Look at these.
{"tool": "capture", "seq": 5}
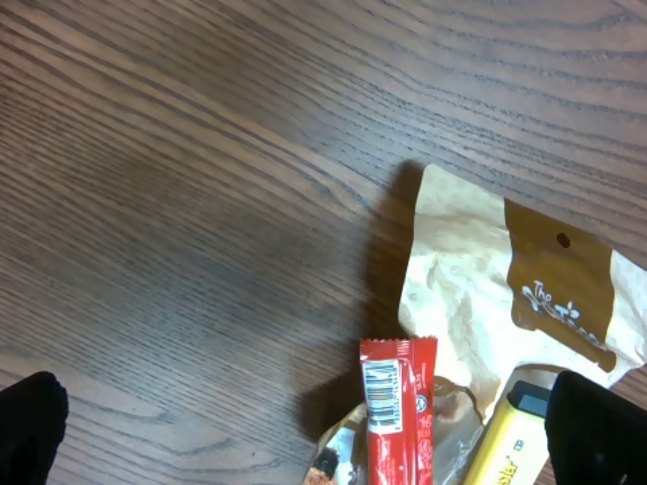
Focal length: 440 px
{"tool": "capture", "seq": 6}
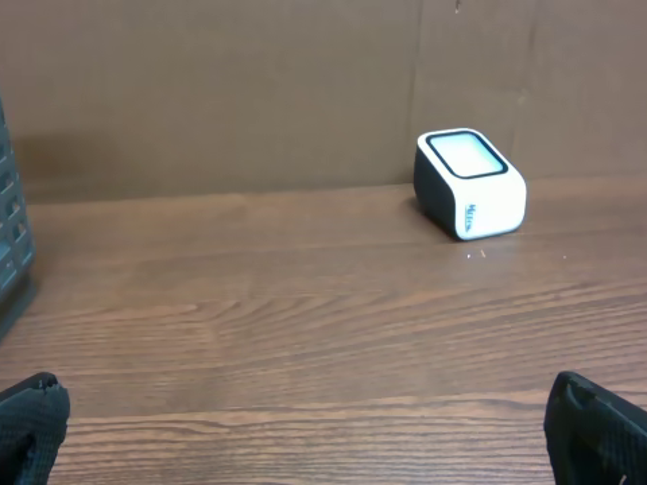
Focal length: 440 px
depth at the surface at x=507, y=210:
19.2 inches
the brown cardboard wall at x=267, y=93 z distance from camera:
22.4 inches
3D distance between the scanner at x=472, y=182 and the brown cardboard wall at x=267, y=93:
11.1 inches
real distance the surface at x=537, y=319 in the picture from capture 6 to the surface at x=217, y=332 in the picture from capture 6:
10.5 inches
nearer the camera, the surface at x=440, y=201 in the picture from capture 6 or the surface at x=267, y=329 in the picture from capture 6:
The surface at x=267, y=329 in the picture from capture 6
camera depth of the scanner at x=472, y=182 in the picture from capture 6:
18.7 inches
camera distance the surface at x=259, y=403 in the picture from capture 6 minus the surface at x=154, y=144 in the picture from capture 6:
-11.5 inches
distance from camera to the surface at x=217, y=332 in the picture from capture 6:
14.3 inches
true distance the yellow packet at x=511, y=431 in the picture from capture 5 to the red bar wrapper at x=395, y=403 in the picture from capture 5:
2.1 inches
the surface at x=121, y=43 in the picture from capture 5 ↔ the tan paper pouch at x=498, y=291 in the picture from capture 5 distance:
7.9 inches
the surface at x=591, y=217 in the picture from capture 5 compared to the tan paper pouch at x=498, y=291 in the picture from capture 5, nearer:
The tan paper pouch at x=498, y=291 in the picture from capture 5
